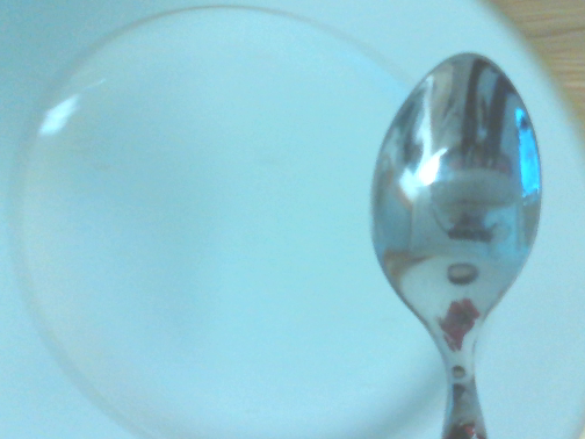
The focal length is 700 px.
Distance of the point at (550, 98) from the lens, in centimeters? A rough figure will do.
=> 24 centimeters.
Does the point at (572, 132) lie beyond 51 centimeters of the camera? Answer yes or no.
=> No.
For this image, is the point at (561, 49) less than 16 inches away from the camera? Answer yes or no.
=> Yes.
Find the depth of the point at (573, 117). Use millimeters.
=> 237 millimeters.
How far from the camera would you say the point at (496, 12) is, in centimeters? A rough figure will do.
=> 24 centimeters.
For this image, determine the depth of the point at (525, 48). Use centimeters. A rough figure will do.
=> 24 centimeters.
